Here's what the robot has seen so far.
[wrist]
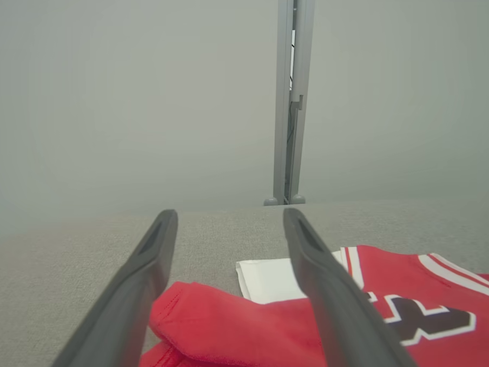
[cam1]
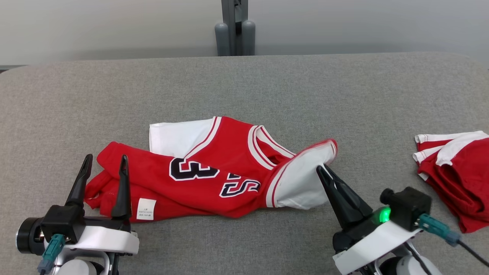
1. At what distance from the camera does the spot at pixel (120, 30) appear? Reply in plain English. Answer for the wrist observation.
Roughly 0.557 m from the viewpoint.
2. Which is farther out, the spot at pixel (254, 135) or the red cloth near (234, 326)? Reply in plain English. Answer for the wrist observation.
the spot at pixel (254, 135)
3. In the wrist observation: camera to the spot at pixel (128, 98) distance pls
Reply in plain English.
0.612 m.
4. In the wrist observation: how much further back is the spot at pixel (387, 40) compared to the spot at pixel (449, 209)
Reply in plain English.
0.198 m behind.
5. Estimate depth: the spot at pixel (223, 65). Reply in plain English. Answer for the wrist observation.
0.597 m, roughly.
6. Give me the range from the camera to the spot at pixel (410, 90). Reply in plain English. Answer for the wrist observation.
About 0.647 m.
